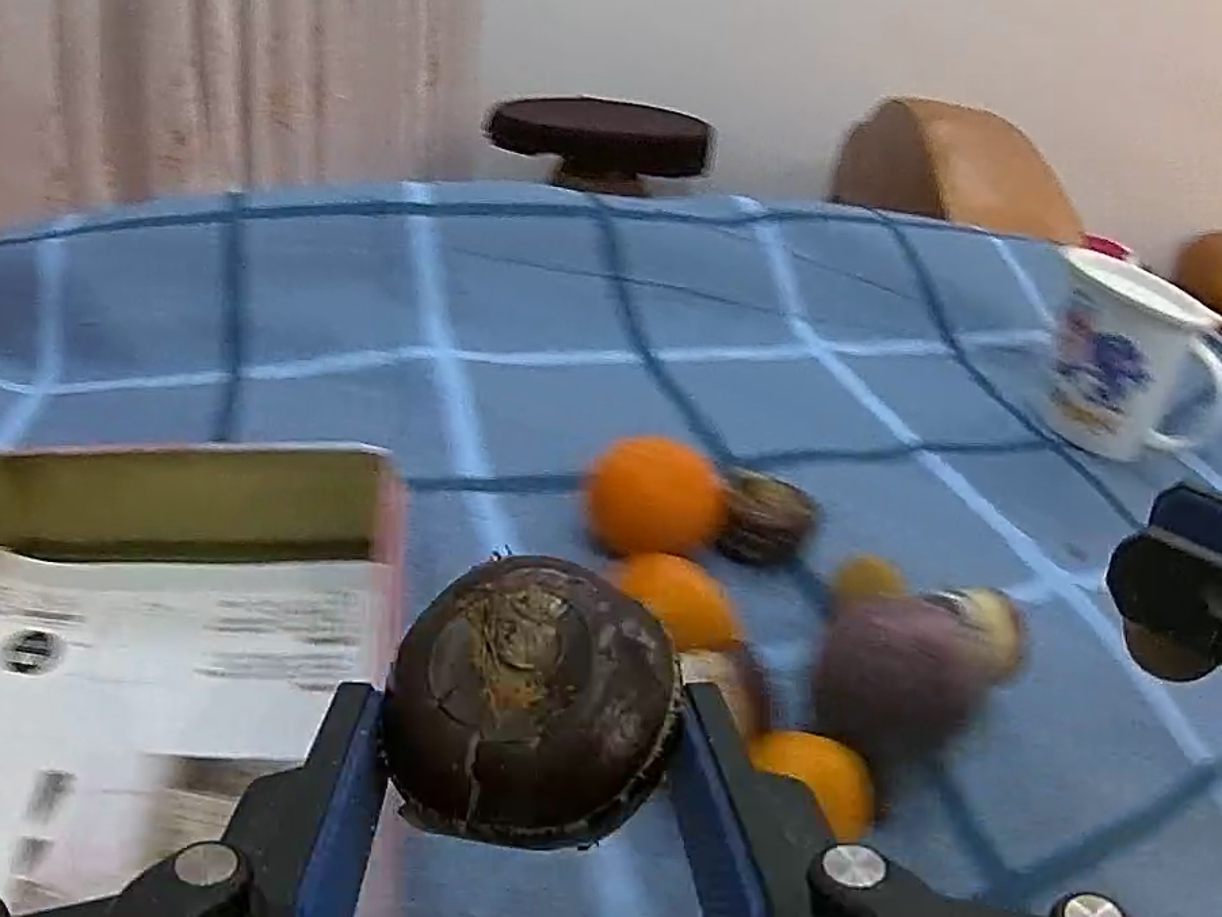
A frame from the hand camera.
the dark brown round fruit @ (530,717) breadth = 39 millimeters
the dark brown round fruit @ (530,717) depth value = 102 millimeters
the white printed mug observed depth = 346 millimeters
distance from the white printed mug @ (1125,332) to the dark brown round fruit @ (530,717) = 414 millimeters
